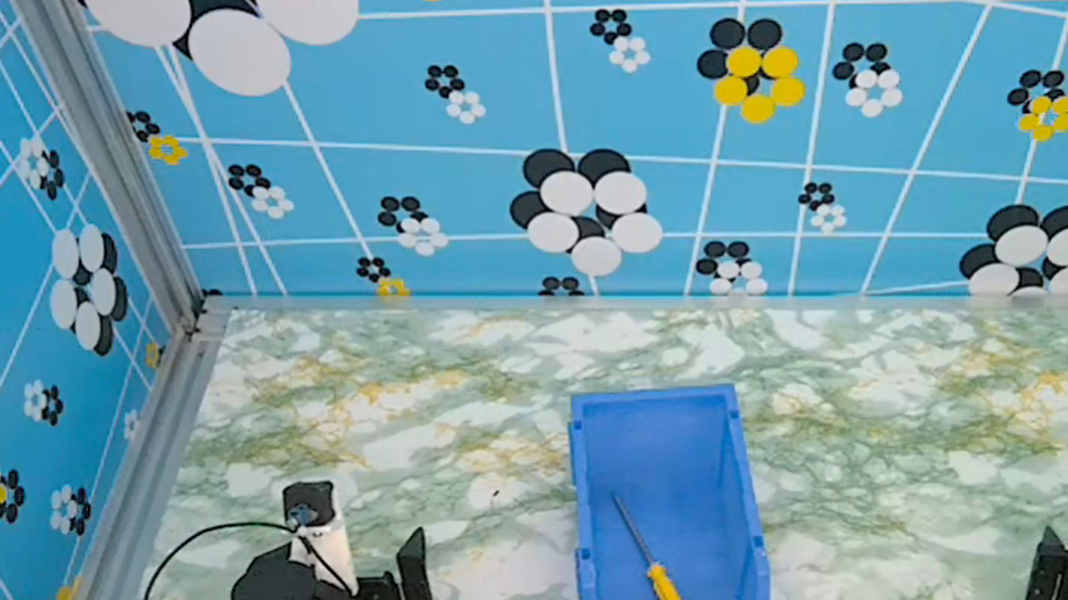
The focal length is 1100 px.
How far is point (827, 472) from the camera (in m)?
1.085
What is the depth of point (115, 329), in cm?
113.9
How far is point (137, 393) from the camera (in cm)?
119.3
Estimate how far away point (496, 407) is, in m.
1.136
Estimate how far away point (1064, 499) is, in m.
1.063
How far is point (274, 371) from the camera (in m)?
1.168
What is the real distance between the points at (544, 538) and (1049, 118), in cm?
64.5
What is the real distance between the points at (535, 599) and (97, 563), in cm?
44.5
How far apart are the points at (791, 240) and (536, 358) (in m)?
0.309
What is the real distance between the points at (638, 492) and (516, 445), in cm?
14.0
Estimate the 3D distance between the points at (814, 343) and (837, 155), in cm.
20.1
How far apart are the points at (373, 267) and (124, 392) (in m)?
0.292
